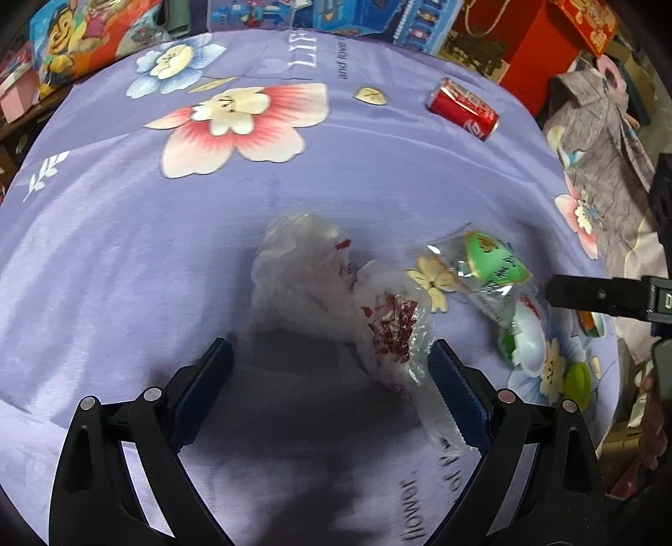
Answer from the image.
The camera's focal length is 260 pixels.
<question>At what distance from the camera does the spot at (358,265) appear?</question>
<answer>I'd say 15.4 centimeters.</answer>
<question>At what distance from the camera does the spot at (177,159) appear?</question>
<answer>I'd say 16.1 centimeters.</answer>
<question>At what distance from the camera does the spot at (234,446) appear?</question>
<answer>I'd say 9.6 centimeters.</answer>
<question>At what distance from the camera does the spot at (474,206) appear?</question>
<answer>I'd say 21.0 centimeters.</answer>
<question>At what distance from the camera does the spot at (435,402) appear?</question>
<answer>I'd say 10.3 centimeters.</answer>
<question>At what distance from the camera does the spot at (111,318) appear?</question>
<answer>I'd say 10.9 centimeters.</answer>
